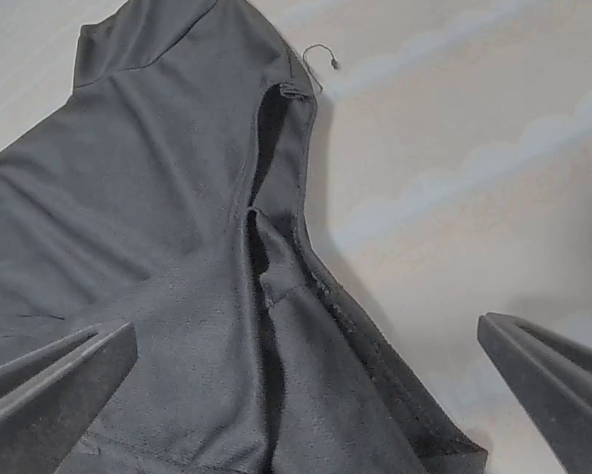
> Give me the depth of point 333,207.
~177 millimetres
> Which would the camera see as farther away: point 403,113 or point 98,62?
Point 98,62
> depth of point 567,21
~143 millimetres
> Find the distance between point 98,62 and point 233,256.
~263 millimetres
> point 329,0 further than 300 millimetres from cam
Nope
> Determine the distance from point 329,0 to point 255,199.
~144 millimetres
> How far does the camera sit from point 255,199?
~185 millimetres
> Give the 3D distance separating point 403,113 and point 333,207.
~57 millimetres
